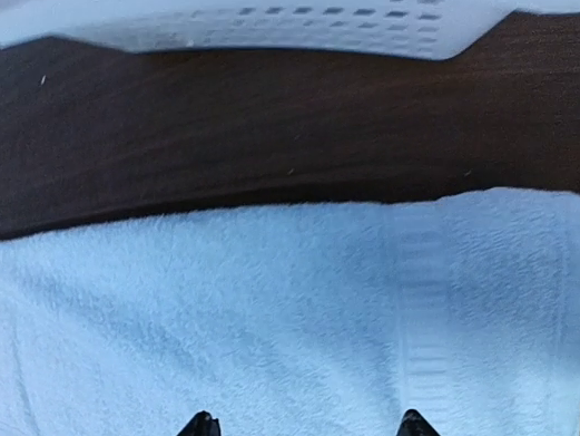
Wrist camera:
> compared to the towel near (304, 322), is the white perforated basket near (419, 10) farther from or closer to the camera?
closer
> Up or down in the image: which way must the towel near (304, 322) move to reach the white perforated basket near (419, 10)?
up
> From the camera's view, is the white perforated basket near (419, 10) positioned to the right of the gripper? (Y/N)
Y
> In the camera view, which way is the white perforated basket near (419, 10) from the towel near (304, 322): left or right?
right
